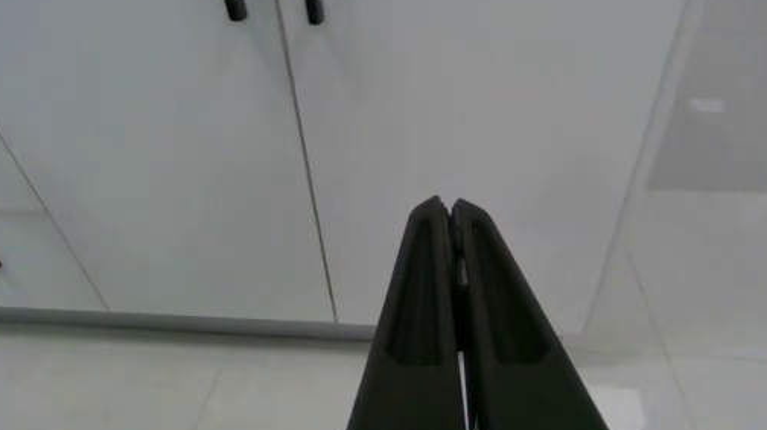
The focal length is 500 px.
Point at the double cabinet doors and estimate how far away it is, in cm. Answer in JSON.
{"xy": [463, 91], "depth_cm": 52.5}
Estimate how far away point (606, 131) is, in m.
0.542
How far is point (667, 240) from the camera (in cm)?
104.1
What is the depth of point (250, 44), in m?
0.509
